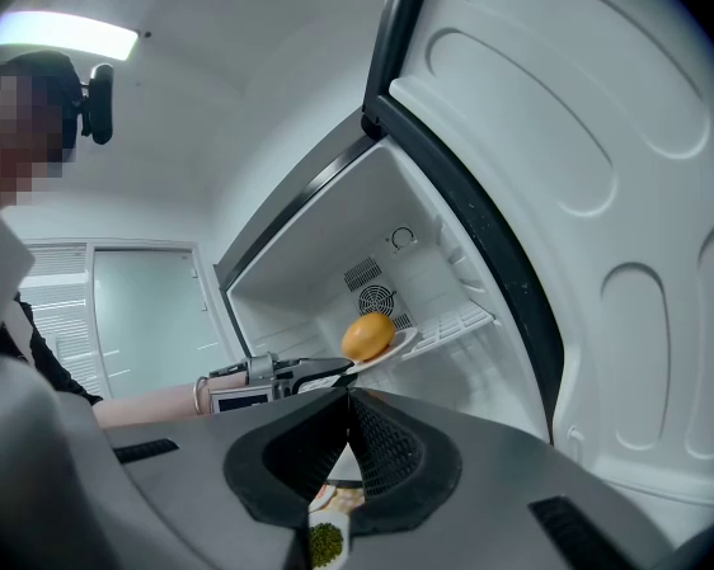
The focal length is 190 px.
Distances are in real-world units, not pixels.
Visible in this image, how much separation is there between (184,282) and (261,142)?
1.382 metres

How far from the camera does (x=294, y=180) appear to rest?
1293 mm

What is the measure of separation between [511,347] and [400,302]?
9.90 inches

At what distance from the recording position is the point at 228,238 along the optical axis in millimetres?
1526

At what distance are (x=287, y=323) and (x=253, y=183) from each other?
1512mm

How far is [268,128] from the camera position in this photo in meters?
1.327

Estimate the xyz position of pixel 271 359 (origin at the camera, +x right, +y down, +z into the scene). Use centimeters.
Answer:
(-10.4, 9.1, 21.1)

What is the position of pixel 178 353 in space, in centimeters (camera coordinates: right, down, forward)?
(-128.8, 48.5, 102.6)

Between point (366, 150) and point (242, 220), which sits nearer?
point (366, 150)

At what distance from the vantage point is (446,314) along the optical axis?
355mm

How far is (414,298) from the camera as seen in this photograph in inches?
15.49

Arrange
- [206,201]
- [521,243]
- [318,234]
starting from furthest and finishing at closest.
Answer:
[206,201], [318,234], [521,243]

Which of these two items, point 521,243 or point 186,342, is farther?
point 186,342

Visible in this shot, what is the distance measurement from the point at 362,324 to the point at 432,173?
216mm

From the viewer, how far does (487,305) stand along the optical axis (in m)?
0.199

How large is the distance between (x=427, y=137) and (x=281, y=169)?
1.467 meters

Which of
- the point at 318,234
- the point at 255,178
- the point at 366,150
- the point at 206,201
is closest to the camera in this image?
the point at 366,150

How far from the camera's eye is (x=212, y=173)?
67.18 inches

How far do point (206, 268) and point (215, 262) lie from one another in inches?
5.21

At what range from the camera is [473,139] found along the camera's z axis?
94 mm

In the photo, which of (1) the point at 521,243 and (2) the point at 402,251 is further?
(2) the point at 402,251

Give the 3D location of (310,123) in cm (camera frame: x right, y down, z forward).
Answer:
(-31.5, -115.0, 112.5)

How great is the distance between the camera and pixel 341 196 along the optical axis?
0.251m
